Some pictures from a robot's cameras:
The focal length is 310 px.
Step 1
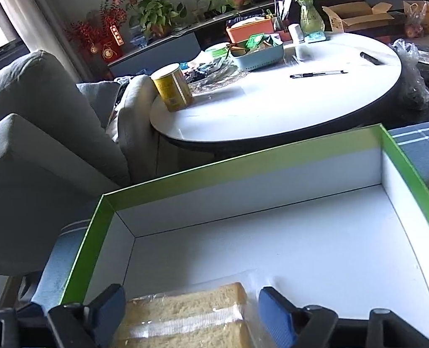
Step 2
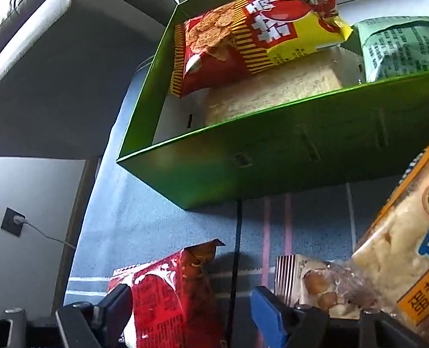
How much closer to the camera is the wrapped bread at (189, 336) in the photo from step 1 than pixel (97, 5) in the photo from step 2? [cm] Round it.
19 cm.
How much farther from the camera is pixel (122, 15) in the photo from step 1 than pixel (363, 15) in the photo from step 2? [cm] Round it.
168 cm.
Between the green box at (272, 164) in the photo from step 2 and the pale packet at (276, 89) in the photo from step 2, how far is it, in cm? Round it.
6 cm.
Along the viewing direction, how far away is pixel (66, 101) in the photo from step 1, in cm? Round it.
47 cm.
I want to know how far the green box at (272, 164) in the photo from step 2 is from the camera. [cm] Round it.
16 cm.
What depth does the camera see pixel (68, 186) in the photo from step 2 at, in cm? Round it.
117 cm.
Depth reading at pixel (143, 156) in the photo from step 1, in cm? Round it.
71 cm.
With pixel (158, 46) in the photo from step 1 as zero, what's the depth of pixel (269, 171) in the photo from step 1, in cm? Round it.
-173 cm.
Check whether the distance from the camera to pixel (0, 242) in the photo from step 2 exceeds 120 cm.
No.
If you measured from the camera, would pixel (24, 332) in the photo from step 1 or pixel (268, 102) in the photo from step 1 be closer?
Pixel (24, 332) in the photo from step 1.
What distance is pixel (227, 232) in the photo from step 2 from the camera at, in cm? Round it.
19 cm.
